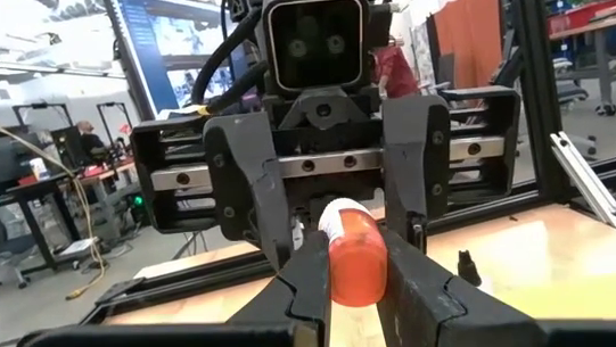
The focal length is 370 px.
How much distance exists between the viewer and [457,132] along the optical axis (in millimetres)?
187

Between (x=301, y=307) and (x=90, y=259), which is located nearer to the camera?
(x=301, y=307)

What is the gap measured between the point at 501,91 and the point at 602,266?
1.099 ft

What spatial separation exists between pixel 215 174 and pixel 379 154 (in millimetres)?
79

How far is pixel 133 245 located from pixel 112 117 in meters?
2.086

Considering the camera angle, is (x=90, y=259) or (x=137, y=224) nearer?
(x=90, y=259)

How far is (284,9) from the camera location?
175 millimetres

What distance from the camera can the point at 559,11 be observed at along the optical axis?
363.1cm

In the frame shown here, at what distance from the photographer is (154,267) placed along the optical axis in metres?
0.711

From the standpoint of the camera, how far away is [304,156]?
0.597 feet

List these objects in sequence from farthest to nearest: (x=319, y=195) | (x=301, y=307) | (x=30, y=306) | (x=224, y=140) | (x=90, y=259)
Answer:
(x=90, y=259), (x=30, y=306), (x=319, y=195), (x=224, y=140), (x=301, y=307)

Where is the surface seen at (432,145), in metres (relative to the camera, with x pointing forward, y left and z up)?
(0.169, -0.057, 0.013)

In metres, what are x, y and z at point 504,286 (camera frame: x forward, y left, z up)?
(0.396, -0.215, -0.123)

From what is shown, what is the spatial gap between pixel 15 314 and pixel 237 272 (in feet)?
11.853

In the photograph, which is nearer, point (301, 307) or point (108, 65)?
point (301, 307)

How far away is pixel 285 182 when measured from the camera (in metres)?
0.189

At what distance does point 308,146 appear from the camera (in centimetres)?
18.6

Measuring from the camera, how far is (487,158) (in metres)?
0.190

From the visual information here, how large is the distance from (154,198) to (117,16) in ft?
3.333

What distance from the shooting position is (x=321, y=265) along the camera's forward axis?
80 millimetres

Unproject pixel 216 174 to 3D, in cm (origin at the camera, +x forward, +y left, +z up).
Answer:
(17.0, 4.2, -0.1)

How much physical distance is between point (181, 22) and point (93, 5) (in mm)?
4310

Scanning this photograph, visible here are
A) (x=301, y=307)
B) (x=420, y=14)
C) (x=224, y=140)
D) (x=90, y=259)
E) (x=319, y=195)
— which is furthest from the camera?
(x=420, y=14)
